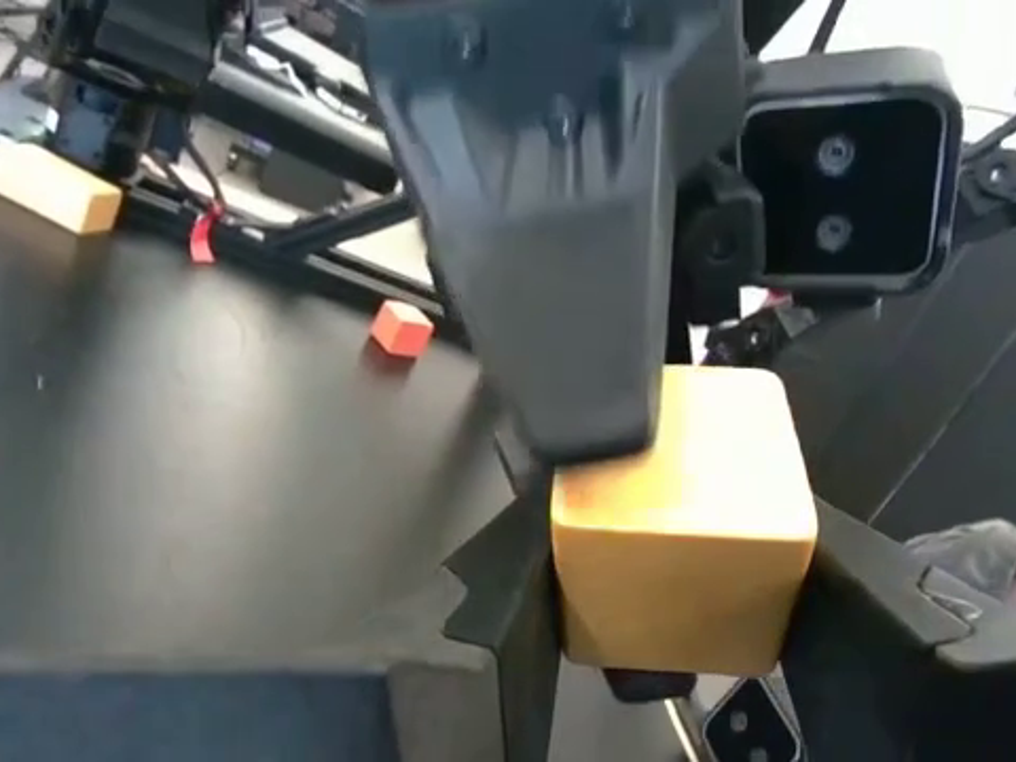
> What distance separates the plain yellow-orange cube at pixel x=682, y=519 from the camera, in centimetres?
6.9 cm
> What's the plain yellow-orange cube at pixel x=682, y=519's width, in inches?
1.1 in
